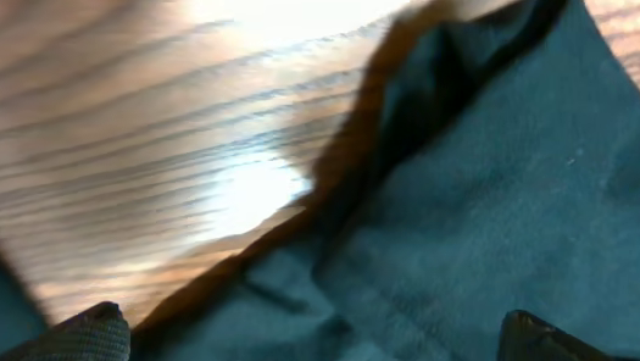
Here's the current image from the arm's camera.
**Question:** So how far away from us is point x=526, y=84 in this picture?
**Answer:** 13.4 cm

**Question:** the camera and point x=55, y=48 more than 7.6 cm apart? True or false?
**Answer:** true

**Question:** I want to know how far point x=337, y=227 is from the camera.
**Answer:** 18.8 cm

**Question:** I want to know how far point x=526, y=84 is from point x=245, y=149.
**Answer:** 10.7 cm

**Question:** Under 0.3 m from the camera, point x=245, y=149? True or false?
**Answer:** true

